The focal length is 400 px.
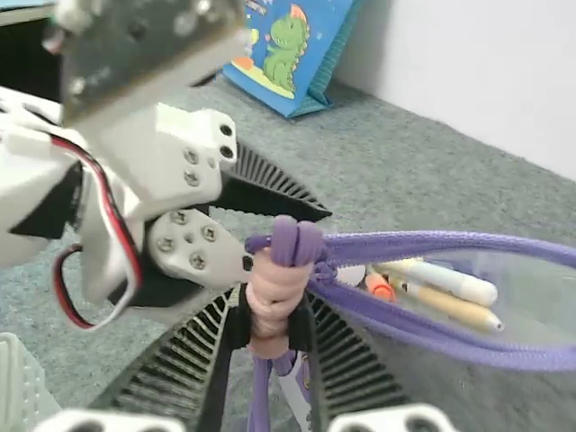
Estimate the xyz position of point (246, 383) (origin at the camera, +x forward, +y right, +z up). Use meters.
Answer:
(0.267, -0.033, -0.110)

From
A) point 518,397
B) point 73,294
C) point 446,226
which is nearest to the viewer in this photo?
point 518,397

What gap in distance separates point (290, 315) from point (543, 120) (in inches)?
17.46

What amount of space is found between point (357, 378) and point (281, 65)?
519 mm

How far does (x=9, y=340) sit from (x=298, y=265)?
139mm

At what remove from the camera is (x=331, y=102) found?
0.57 metres

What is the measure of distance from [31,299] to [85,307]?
4.6 centimetres

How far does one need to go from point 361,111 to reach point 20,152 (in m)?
0.50

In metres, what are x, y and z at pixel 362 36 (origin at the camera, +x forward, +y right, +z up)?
(0.574, 0.092, 0.254)

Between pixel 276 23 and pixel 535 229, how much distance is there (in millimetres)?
409

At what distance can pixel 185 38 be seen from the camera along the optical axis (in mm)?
74

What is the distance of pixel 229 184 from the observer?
158 millimetres

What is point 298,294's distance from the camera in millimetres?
113

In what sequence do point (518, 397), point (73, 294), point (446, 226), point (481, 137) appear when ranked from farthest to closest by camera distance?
point (481, 137) → point (446, 226) → point (73, 294) → point (518, 397)

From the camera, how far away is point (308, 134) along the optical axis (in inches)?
20.12

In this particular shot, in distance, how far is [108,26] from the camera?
7.7 centimetres

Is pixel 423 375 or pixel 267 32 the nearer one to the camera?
pixel 423 375

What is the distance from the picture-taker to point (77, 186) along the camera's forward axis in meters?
0.12

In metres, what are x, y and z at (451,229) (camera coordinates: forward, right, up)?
(0.379, 0.144, -0.013)

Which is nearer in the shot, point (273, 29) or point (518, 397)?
point (518, 397)

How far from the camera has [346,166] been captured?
1.495ft

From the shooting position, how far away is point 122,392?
0.263ft

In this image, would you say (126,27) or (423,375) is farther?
(423,375)
